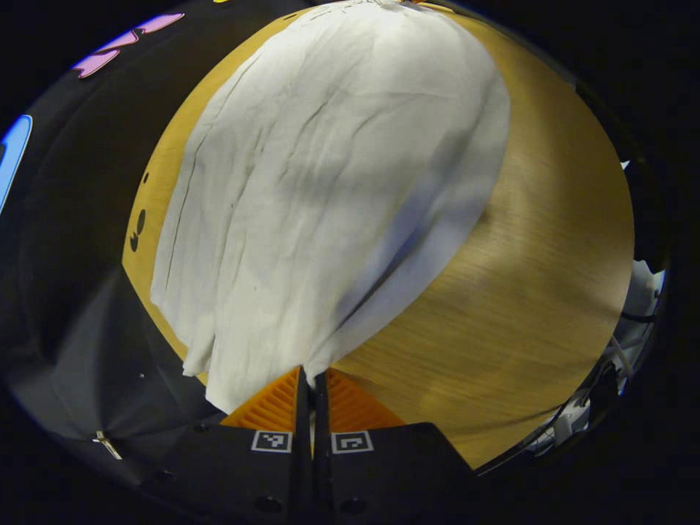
If you stretched a string from point x=256, y=324 straight to point x=298, y=256, how long would it be in cm?
6.8 centimeters
Based on this photo, what's the distance between point x=209, y=407 and point x=182, y=141 in cm?
71.7 centimeters
Which is the far one, point x=256, y=324 or point x=182, y=141?
point x=182, y=141
Of the two, point x=463, y=295 and point x=298, y=256, which one is farther back?
point x=298, y=256
Now determine: point x=408, y=302 or point x=209, y=407, which is farther from the camera?
point x=209, y=407
depth from camera for point x=367, y=269
Report lengths in cm.
13.6 centimeters
